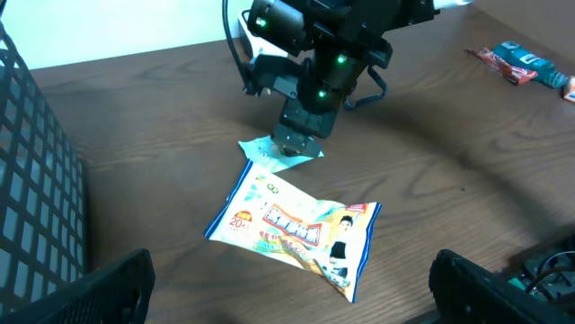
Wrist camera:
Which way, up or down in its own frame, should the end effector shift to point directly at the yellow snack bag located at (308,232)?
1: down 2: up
1: down
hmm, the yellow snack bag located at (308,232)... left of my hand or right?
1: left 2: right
2: right
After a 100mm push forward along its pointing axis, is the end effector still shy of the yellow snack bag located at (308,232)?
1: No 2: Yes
2: Yes
